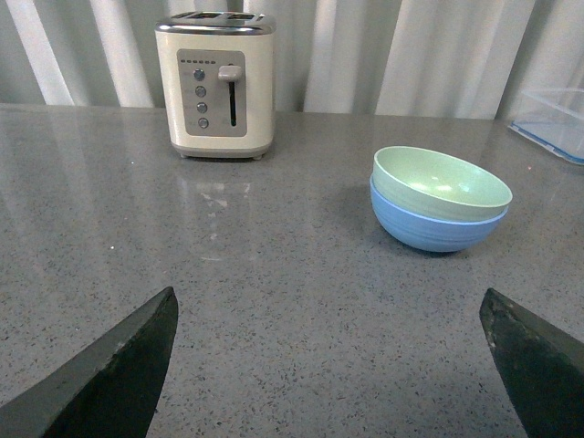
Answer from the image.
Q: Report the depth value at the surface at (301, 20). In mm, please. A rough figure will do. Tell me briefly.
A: It's 695mm away.
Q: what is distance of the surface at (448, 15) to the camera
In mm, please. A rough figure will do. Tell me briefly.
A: It's roughly 682mm from the lens.
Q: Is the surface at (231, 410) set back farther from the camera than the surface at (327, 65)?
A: No.
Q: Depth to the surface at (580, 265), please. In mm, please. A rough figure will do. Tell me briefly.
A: Around 362mm.
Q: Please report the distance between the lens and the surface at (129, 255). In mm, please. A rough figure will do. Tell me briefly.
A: The camera is 349mm from the surface at (129, 255).
